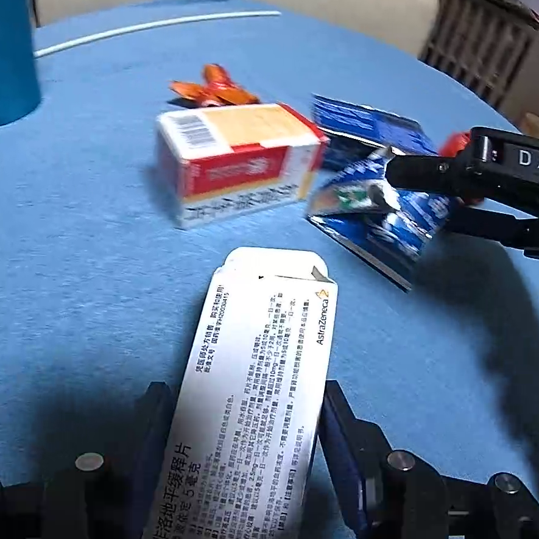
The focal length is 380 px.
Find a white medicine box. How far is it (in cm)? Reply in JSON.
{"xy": [258, 400], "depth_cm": 10.6}
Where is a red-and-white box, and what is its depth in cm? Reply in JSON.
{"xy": [240, 162], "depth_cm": 17.1}
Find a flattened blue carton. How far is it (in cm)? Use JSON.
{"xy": [374, 224], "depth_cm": 18.8}
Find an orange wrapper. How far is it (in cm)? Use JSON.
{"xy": [215, 90], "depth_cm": 24.9}
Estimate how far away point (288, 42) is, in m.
0.415
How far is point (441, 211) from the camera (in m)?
0.182
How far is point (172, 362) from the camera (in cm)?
15.0
